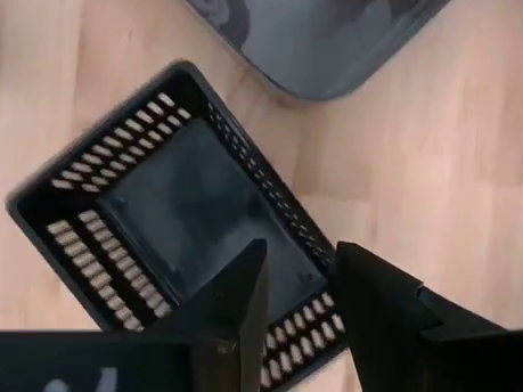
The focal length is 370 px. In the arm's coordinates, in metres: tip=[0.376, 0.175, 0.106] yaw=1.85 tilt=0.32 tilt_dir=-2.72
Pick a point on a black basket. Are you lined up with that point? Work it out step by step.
Black basket: pixel (153, 199)
Where the gripper would land: (299, 211)
Offset right in the image ≈ -0.090 m
Offset up in the image ≈ 0.007 m
Image right, in the arm's axes = (cos(yaw), sin(yaw)) = (cos(1.85), sin(1.85)) = (-0.276, 0.961)
Image up, in the arm's axes = (-sin(yaw), cos(yaw)) = (-0.961, -0.276)
Move = offset right × image right + offset up × image up = -0.090 × (-0.276, 0.961) + 0.007 × (-0.961, -0.276) = (0.018, -0.088) m
New position = tip + move = (0.376, 0.175) + (0.018, -0.088) = (0.394, 0.087) m
Distance to move = √(0.018² + (-0.088)²) = 0.090 m
Lined up (within 0.02 m)? 0.090 ≥ 0.02, so no
